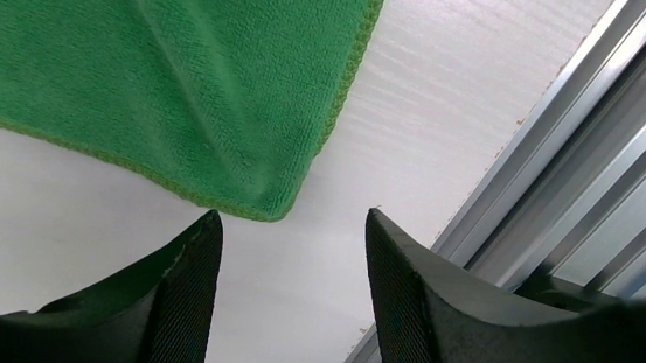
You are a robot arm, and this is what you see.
Q1. Check whether the green towel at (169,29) sits less than 2 inches away from the jaw tips. (Y/N)
A1. N

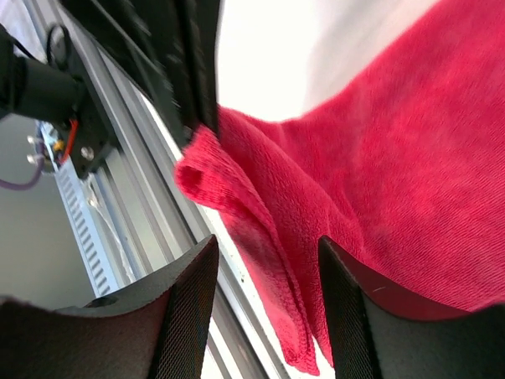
Q2. Check whether the towel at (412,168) sits less than 2 inches away from the jaw tips. (Y/N)
A2. N

